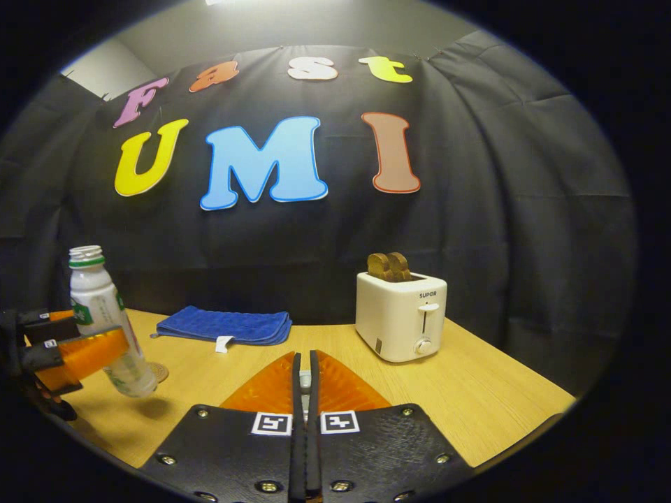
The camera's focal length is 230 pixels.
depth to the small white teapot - Small white teapot not found
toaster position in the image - (402, 314)
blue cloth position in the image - (224, 325)
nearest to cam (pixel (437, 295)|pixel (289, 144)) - Pixel (437, 295)
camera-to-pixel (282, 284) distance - 57.0 cm
